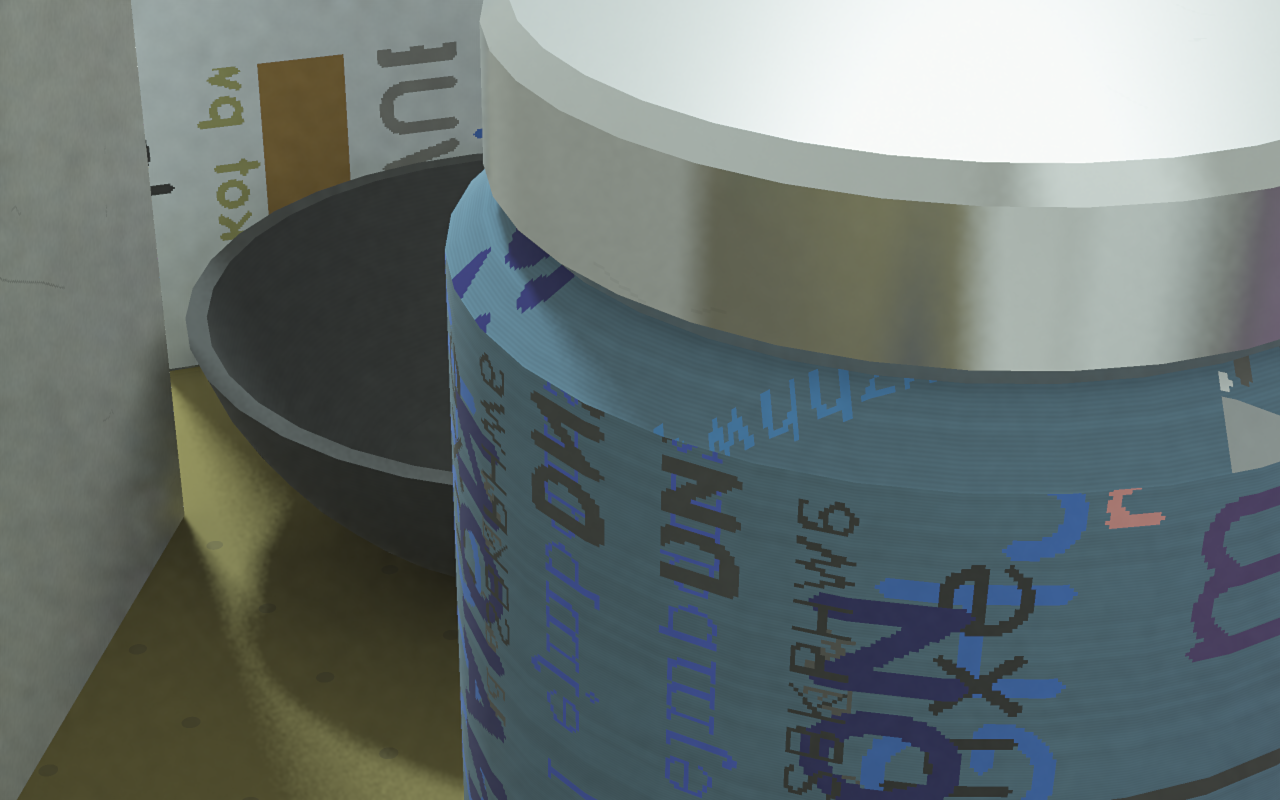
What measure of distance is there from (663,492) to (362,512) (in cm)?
15.1

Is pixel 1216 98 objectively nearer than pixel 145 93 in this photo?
Yes

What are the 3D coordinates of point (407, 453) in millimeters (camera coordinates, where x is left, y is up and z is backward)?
(36, -8, -344)

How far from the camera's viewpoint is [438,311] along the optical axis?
1.192ft

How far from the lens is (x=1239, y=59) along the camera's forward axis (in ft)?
0.484

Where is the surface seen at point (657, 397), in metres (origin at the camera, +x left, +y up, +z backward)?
(-0.001, 0.000, -0.144)

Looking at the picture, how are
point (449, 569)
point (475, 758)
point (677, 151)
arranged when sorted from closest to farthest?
point (677, 151) → point (475, 758) → point (449, 569)

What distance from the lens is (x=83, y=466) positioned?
0.291 meters

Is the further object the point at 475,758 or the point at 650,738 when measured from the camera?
the point at 475,758

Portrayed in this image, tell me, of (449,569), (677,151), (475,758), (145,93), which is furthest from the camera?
(145,93)

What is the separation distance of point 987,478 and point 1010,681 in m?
0.015

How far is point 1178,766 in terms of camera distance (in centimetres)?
15.1

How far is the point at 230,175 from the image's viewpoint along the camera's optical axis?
1.187 feet

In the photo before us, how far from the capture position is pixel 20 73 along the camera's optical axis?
26.1 centimetres

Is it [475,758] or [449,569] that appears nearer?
[475,758]

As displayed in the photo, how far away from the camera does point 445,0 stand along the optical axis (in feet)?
1.183

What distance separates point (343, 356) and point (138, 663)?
0.068m

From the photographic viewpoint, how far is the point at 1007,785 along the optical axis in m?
0.148

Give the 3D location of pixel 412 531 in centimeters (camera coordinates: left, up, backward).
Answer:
(3.0, -1.7, -28.9)

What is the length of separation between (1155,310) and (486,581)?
56 millimetres

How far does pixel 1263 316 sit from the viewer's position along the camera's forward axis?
13.9cm

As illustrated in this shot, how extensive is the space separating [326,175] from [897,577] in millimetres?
242

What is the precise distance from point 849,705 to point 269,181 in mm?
238
